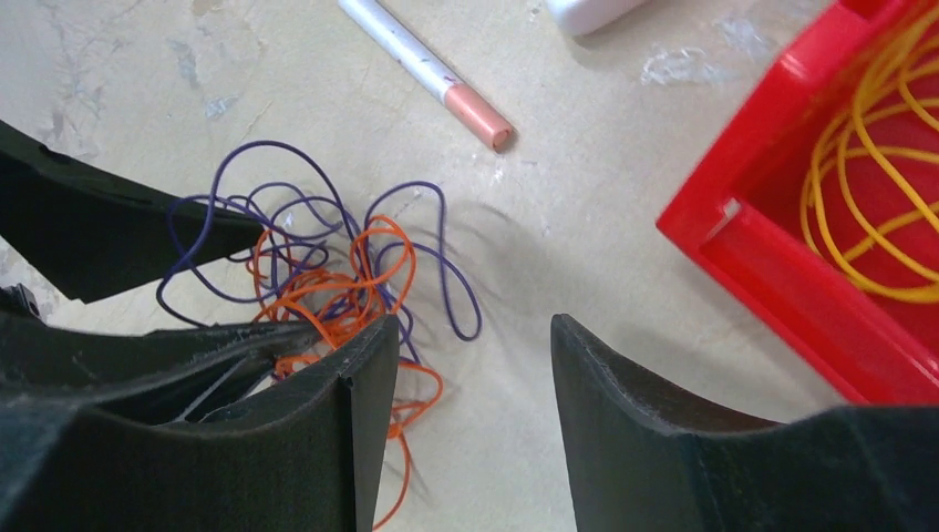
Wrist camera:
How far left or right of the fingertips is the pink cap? The horizontal offset in the image from the tool tip to the pink cap is 4 millimeters left.
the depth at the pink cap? The distance from the camera to the pink cap is 198 millimeters.
